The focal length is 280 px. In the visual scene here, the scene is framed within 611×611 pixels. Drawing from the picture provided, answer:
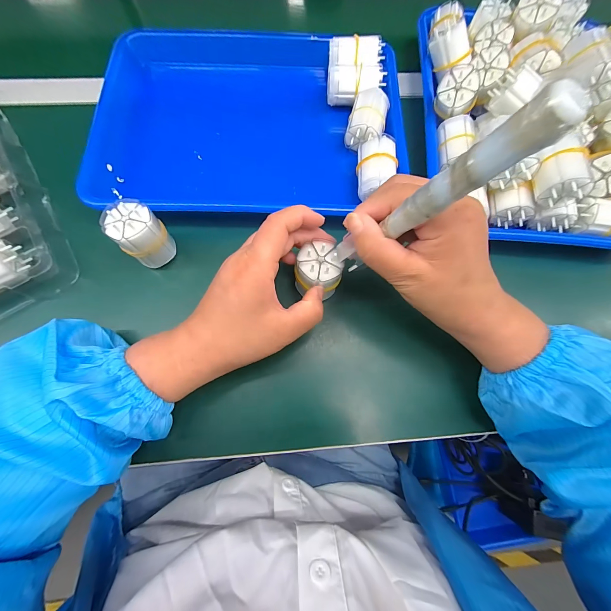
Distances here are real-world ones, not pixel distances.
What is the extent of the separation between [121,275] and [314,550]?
0.993 feet

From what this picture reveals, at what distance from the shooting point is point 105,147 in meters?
0.29

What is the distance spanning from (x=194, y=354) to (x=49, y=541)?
166 mm

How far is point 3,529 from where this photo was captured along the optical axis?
163 mm

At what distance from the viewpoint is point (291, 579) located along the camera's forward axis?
0.566ft

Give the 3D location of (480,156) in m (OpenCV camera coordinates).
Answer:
(0.072, -0.061, 0.113)

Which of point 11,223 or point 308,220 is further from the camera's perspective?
point 11,223

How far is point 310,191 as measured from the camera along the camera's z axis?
333 mm

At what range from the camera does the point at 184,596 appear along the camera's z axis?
0.17 m

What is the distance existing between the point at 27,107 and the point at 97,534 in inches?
20.39

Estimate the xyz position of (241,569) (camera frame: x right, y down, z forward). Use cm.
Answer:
(-4.3, 17.6, 18.4)

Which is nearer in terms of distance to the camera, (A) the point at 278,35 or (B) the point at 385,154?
(B) the point at 385,154

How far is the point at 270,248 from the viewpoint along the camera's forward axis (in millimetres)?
187

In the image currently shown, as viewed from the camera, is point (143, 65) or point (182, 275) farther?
point (143, 65)

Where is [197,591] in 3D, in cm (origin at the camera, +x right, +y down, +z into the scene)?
(-6.8, 18.1, 17.4)

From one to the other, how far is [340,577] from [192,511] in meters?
0.20

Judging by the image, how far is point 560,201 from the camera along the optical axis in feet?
0.83

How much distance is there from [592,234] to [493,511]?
1.664 ft

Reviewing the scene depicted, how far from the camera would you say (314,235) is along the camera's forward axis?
22.7 cm

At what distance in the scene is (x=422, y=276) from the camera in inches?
6.93

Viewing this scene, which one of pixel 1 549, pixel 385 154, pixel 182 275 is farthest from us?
pixel 182 275

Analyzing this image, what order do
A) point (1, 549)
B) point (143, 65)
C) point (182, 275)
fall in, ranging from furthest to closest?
1. point (143, 65)
2. point (182, 275)
3. point (1, 549)

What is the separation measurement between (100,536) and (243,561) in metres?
0.23
